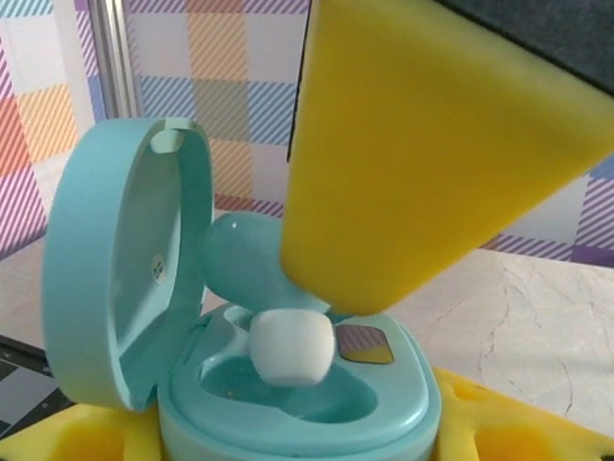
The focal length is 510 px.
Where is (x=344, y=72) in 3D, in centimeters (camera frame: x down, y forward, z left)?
(-1.5, 4.9, -0.4)

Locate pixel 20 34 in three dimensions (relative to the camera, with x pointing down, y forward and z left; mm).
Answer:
(-236, 599, 346)

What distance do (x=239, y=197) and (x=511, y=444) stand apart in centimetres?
73.1

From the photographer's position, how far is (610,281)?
53.9 cm

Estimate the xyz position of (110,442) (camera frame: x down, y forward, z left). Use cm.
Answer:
(2.7, 6.7, 2.5)

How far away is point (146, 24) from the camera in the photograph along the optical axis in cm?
70.8

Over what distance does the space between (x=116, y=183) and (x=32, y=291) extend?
0.54m

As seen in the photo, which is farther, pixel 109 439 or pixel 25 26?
pixel 25 26

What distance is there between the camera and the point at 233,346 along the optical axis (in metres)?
0.07

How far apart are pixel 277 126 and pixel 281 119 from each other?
11 millimetres

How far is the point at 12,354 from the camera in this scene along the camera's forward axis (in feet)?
1.23

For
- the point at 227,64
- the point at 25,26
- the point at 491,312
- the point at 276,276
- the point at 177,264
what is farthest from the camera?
the point at 227,64

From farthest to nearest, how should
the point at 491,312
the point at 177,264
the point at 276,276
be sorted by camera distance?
the point at 491,312 > the point at 177,264 > the point at 276,276

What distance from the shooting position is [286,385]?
66mm

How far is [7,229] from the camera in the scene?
621mm

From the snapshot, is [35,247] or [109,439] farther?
[35,247]

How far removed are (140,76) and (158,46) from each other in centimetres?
5.8

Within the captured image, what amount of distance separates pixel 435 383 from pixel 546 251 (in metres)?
0.65

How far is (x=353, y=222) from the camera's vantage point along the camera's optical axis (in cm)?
5.8

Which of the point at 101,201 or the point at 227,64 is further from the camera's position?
the point at 227,64

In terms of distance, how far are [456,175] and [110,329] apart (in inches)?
1.52

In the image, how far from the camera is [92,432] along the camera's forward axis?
0.07 meters

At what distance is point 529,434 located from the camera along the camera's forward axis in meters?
0.07
